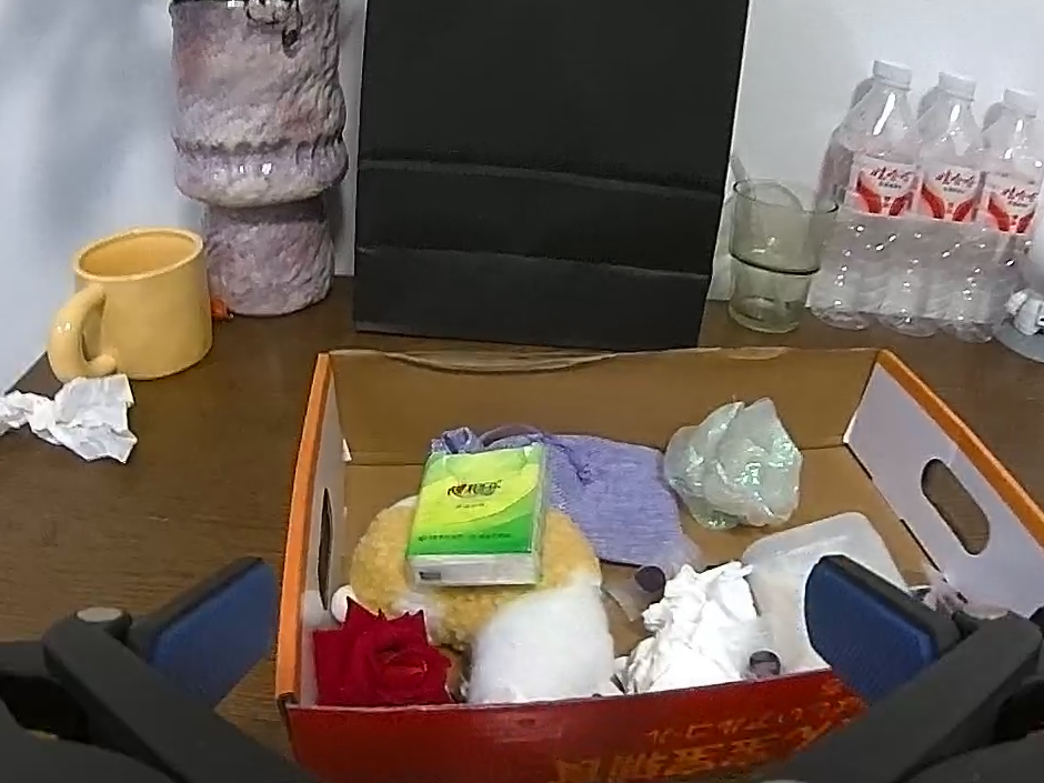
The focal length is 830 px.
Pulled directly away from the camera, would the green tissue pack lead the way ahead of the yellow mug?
No
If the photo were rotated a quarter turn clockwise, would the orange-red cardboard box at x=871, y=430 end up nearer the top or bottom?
Bottom
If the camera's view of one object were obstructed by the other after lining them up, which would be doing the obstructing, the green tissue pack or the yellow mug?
The green tissue pack
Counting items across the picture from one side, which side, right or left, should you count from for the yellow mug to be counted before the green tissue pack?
Left
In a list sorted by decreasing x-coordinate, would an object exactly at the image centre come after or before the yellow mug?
Before
